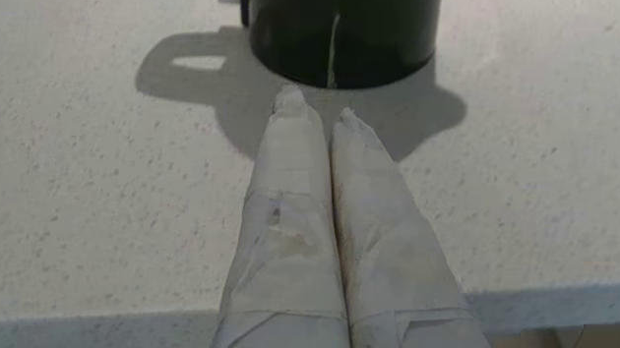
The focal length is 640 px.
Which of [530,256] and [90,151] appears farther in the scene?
[90,151]

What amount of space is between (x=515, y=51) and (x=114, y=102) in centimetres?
28.5

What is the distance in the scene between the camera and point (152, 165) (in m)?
0.378

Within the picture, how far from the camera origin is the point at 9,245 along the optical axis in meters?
0.332

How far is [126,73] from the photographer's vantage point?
1.457 ft

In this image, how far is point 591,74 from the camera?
0.451 meters

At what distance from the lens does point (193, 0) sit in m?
0.518

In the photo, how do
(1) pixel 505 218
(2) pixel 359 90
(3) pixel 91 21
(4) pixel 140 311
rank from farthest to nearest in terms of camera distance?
(3) pixel 91 21 → (2) pixel 359 90 → (1) pixel 505 218 → (4) pixel 140 311

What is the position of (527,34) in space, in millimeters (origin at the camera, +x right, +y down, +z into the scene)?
(161, -103, 485)

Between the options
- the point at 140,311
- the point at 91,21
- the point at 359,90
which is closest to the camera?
the point at 140,311

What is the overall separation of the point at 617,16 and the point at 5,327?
47.9cm

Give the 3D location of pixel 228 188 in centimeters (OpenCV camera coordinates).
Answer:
(-4.7, 0.9, 36.4)

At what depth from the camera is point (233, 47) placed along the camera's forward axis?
46.8 cm

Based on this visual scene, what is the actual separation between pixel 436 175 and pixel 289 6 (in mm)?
142

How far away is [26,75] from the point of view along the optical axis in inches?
17.44

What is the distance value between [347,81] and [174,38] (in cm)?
14.0

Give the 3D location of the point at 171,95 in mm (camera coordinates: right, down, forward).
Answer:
(-93, -52, 426)

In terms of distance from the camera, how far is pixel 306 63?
43.0 cm

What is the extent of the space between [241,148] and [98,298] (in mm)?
127

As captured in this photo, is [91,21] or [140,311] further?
[91,21]

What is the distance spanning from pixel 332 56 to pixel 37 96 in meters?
0.201

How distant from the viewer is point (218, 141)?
1.295ft

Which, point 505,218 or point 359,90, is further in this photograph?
point 359,90
